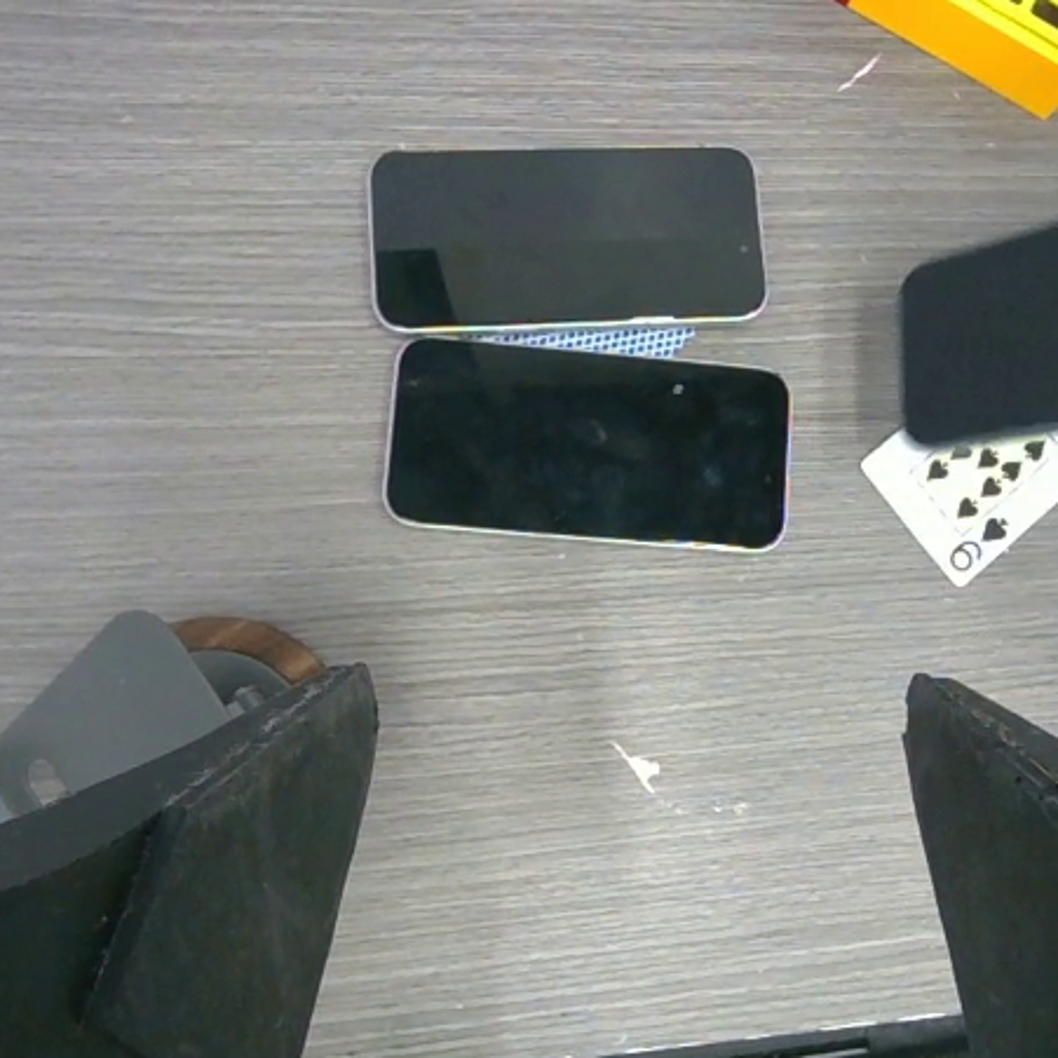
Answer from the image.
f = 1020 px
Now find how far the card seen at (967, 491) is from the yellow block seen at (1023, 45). 17.5cm.
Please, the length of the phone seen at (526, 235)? 14.5cm.
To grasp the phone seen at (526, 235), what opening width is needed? 6.8cm.
